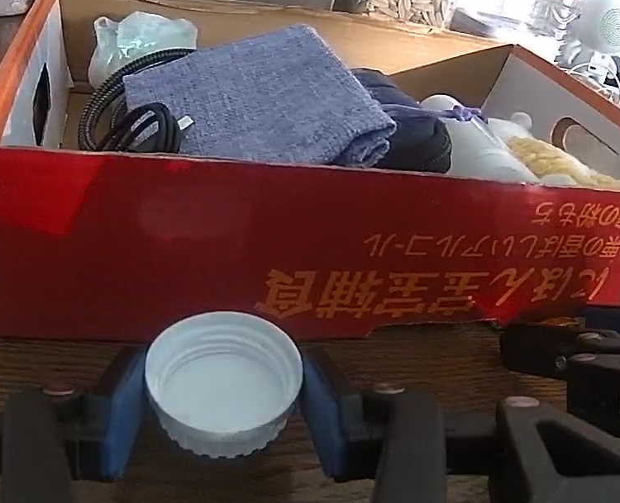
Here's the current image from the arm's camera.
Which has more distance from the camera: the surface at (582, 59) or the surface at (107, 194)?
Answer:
surface at (582, 59)
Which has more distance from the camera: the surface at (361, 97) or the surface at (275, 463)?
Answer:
surface at (361, 97)
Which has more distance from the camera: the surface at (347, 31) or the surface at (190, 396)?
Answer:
surface at (347, 31)
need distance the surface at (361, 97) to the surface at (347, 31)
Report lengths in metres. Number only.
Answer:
0.196
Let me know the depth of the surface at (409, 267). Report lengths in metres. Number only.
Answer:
0.207
